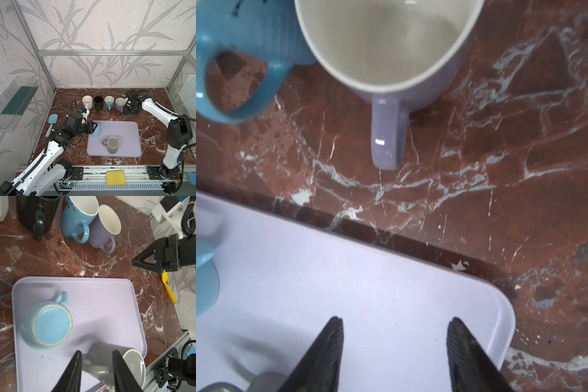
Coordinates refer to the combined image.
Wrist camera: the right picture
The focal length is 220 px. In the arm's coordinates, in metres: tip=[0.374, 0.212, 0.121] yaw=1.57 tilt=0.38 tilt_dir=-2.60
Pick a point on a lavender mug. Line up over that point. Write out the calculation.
Lavender mug: at (388, 137)
Where the gripper would land: (414, 241)
Gap right in the picture ≈ -0.008 m
Gap up in the picture ≈ 0.077 m
Picture right, in the arm's axes = (cos(yaw), sin(yaw)) = (cos(1.57), sin(1.57)) = (0.001, 1.000)
Picture up, in the arm's axes = (-sin(yaw), cos(yaw)) = (-1.000, 0.001)
Move = gap right × picture right + gap up × picture up = -0.008 × (0.001, 1.000) + 0.077 × (-1.000, 0.001) = (-0.077, -0.008) m
Target = tip + move = (0.374, 0.212) + (-0.077, -0.008) = (0.297, 0.204) m
Length of the move = √((-0.077)² + (-0.008)²) = 0.077 m
Lined up before moving (within 0.02 m)? 0.077 ≥ 0.02, so no
